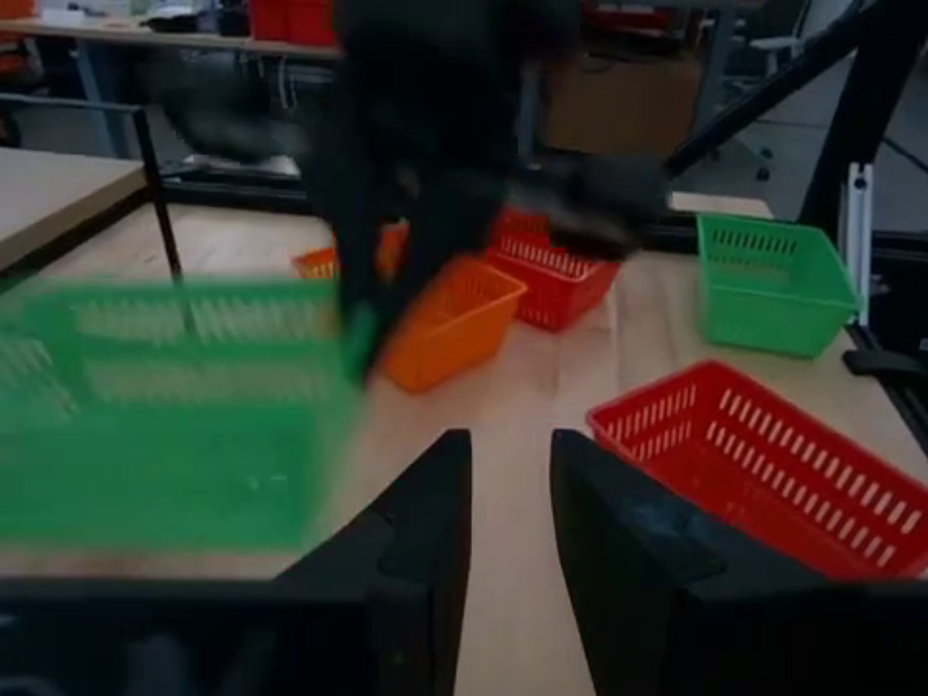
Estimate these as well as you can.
- How far apart are the fingertips and the red basket seen at <702, 428> (inches)? Roughly is fine. Number only.
= 14
